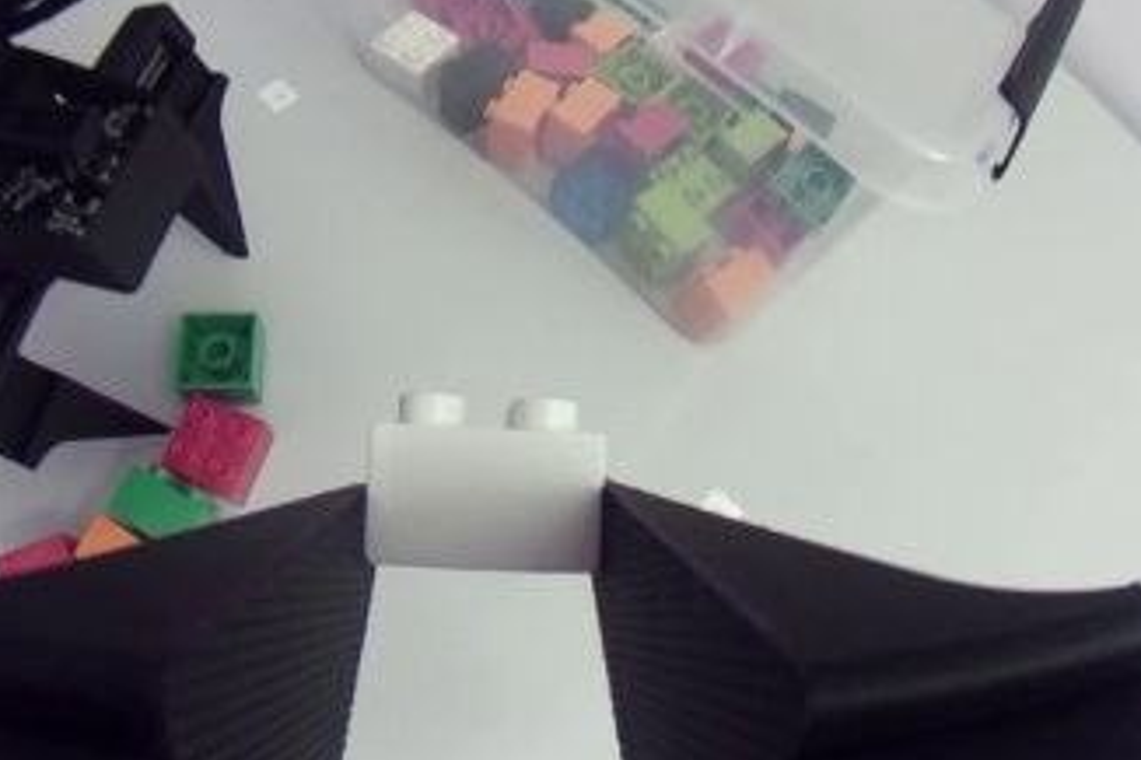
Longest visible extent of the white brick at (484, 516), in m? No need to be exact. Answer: 0.03 meters.
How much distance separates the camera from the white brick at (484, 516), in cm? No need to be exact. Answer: 10 centimeters.
